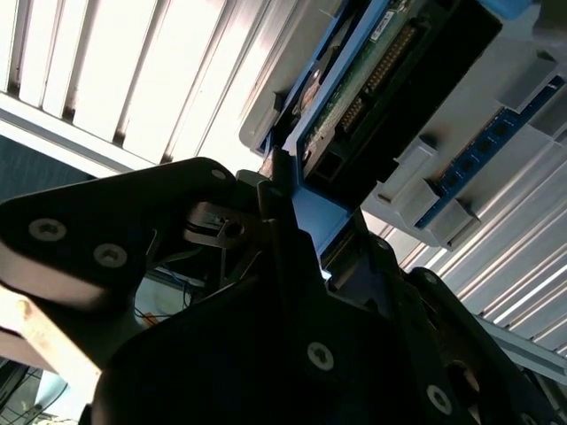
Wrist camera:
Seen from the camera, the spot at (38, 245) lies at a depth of 6.4 centimetres.
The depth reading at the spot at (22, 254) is 6.2 centimetres.
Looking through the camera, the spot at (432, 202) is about 26.7 centimetres away.
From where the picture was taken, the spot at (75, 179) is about 116.1 centimetres away.
